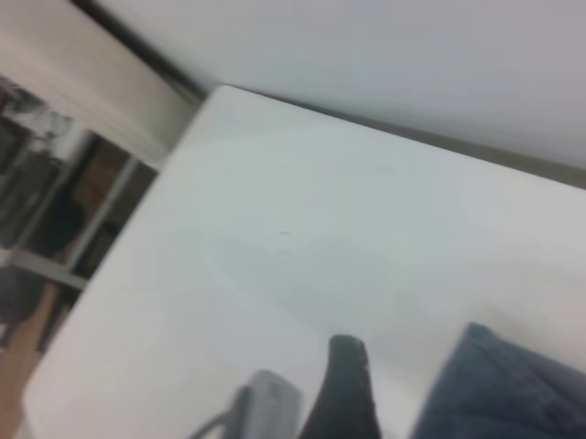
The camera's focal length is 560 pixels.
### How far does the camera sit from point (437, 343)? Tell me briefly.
The camera's distance to point (437, 343) comes out to 48.3 cm.

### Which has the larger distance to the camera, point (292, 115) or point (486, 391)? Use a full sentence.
Between point (292, 115) and point (486, 391), the one lying at greater depth is point (292, 115).

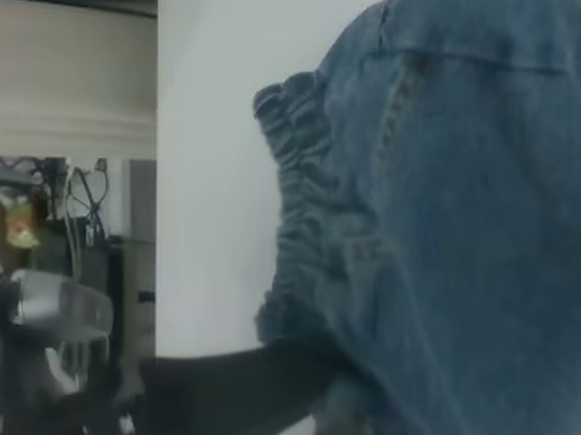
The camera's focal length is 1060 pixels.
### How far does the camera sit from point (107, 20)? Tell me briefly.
The camera's distance to point (107, 20) comes out to 100.8 cm.

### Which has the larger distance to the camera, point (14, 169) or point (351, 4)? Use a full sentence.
Between point (14, 169) and point (351, 4), the one lying at greater depth is point (14, 169).

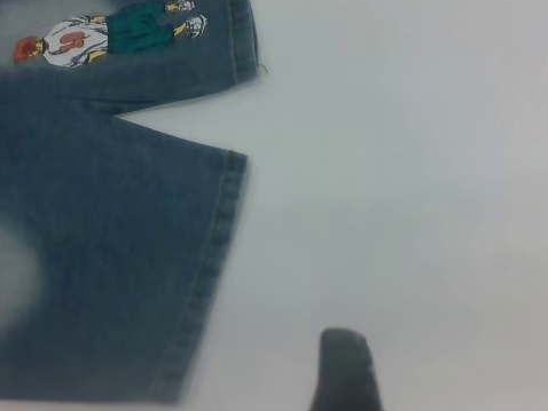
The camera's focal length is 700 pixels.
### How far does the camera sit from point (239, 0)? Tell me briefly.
The camera's distance to point (239, 0) comes out to 59.6 cm.

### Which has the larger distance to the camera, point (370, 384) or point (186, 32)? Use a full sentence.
Between point (370, 384) and point (186, 32), the one lying at greater depth is point (186, 32).

